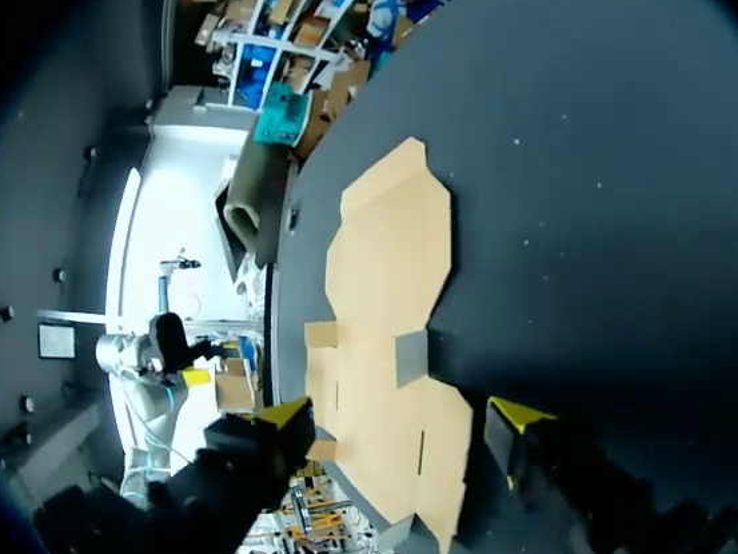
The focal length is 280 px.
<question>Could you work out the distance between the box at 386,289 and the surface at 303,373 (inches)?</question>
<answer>13.9 in</answer>
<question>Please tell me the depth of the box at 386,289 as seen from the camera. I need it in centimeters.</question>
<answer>27.5 cm</answer>
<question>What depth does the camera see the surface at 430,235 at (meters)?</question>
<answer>0.220 m</answer>
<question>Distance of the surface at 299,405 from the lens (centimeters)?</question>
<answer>9.7 cm</answer>
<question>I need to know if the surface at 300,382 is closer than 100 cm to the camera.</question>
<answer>yes</answer>
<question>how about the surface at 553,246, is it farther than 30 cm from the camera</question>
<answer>no</answer>
